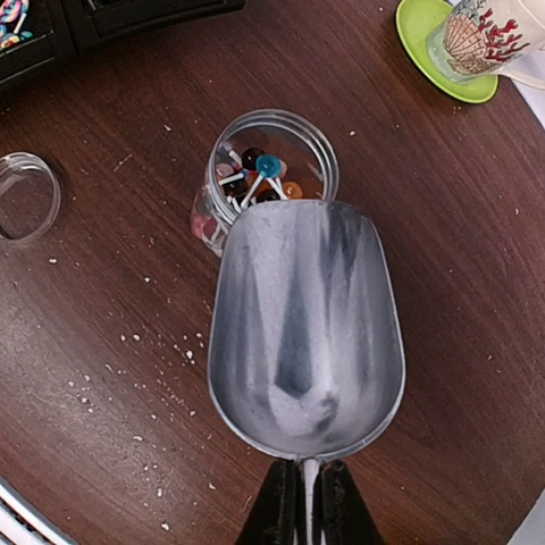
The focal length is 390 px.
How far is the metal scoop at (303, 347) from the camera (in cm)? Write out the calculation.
Real size ≈ 5.9 cm
Opposite edges: (210, 347), (402, 347)
Size in pixels = 402 − 210 = 192 px
Depth = focal length × real size ÷ size in pixels = 390 × 5.9 ÷ 192 = 12.0 cm
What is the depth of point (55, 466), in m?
0.219
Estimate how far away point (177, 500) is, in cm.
25.0
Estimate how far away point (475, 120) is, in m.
0.391
